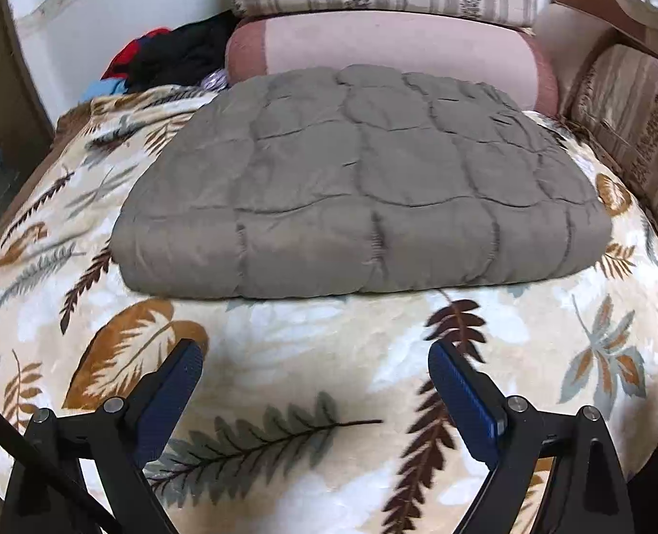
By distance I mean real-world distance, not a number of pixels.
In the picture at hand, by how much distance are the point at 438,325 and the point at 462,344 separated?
0.094ft

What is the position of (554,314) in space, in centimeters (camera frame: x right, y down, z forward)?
(23.5, 5.1, 24.0)

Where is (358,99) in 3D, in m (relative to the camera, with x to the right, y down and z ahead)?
(0.033, -0.176, 0.275)

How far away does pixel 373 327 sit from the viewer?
24.4cm

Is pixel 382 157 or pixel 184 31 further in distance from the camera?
pixel 184 31

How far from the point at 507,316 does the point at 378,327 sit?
131 millimetres

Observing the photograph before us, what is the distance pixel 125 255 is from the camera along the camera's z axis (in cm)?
21.2

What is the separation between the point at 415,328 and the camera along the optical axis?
0.241 m

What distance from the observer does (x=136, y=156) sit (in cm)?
43.4

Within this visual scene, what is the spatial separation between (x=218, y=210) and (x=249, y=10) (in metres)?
0.570

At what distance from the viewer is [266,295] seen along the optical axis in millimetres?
239

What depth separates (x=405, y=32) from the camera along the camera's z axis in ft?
1.502

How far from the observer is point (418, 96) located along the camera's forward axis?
0.287 metres

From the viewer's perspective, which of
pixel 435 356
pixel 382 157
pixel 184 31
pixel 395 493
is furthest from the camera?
pixel 184 31

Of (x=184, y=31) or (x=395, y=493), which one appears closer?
(x=395, y=493)

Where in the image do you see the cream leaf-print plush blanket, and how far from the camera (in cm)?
[299, 399], 20.6 cm

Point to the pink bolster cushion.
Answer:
(385, 54)

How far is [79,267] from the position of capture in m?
0.282

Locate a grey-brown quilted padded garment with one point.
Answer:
(361, 188)

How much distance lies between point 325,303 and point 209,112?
0.288m
